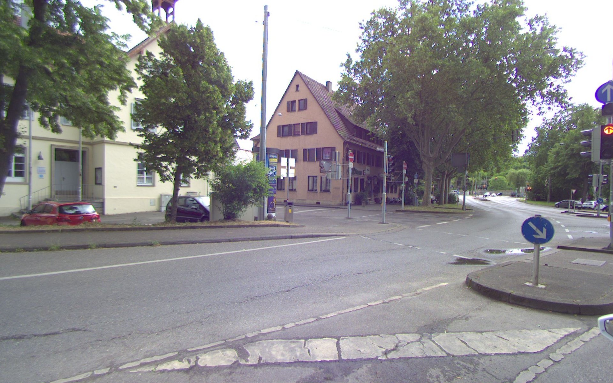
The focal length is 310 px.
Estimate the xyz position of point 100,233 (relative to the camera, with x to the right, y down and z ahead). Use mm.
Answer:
(-5698, 1030, 8574)

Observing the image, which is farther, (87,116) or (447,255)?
(87,116)

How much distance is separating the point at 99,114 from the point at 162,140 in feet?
10.2

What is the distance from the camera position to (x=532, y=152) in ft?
244

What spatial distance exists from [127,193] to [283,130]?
18.9 metres

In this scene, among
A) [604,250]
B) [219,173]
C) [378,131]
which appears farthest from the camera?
[378,131]

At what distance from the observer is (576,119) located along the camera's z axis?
5862 cm

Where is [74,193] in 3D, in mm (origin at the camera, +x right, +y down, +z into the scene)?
(-15638, -32, 21007)

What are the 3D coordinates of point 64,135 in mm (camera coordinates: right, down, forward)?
(-16081, -3669, 20635)

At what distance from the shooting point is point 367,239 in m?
9.79

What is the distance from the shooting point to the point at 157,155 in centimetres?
1109

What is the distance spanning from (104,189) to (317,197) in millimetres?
19665

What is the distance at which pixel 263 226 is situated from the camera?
11094 mm

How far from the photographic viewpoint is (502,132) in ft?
106

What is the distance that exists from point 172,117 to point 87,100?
435 cm

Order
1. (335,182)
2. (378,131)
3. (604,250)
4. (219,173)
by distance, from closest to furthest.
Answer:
(604,250)
(219,173)
(335,182)
(378,131)

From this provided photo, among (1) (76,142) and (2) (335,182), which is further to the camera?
(2) (335,182)

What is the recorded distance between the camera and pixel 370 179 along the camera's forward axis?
3903cm

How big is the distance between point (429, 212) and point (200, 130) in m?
19.4

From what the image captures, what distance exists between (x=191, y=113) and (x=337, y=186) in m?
23.1

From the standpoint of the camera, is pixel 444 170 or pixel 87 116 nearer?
pixel 87 116

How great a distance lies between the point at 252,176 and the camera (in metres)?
12.0

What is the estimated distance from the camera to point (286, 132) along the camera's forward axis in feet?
118
